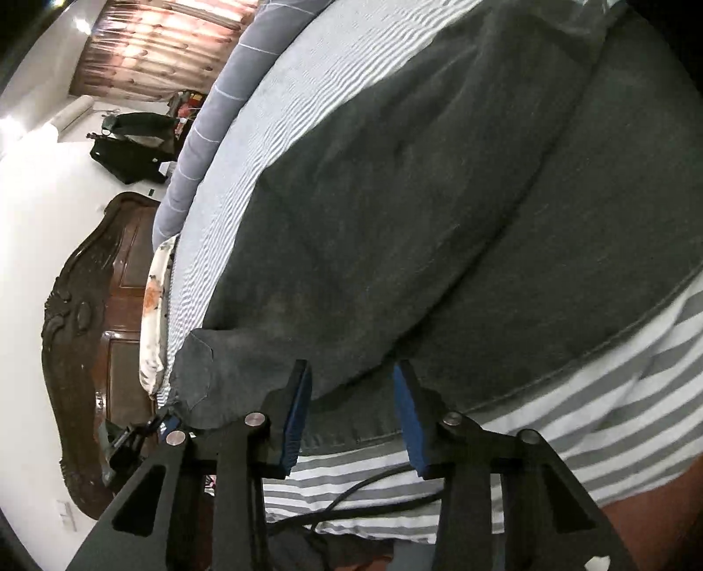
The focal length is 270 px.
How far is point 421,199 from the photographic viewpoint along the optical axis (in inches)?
5.50

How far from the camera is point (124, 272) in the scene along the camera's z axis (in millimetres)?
1204

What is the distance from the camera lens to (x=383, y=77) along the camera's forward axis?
0.182 metres

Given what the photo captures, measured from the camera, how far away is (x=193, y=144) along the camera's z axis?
31.42 inches

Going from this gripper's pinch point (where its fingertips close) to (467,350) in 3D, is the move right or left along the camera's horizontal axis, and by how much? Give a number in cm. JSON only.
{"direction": "right", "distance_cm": 5.3}

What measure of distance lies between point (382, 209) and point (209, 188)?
29.17 inches

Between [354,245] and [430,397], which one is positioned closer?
[430,397]

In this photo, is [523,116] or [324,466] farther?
[324,466]

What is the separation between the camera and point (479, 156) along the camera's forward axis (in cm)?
11.4

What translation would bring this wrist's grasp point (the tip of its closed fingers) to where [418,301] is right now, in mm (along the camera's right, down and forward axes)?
(34, -35, 5)

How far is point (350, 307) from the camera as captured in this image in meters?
0.170

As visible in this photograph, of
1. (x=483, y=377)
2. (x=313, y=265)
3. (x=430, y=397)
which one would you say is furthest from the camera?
(x=313, y=265)

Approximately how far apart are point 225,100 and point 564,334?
106.4 cm

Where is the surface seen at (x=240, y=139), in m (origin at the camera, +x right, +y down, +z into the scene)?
(-0.267, -0.386, 0.538)

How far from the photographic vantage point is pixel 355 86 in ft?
0.692

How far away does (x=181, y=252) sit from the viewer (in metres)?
0.852

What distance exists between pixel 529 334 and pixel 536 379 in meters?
0.019

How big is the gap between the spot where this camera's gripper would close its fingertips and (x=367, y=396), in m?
0.034

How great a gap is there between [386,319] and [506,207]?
3.39 inches

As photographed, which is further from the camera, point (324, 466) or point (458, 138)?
point (324, 466)

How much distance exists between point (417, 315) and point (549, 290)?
0.067 meters

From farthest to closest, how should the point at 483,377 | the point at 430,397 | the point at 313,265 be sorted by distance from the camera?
the point at 313,265 > the point at 483,377 > the point at 430,397

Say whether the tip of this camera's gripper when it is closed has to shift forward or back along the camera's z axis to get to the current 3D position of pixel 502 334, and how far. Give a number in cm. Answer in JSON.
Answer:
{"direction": "back", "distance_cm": 2.7}

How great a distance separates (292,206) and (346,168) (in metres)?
0.062

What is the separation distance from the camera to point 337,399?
0.170m

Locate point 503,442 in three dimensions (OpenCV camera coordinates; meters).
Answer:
(0.047, 0.044, 0.064)

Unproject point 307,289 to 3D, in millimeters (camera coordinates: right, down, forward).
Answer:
(-31, -6, 200)
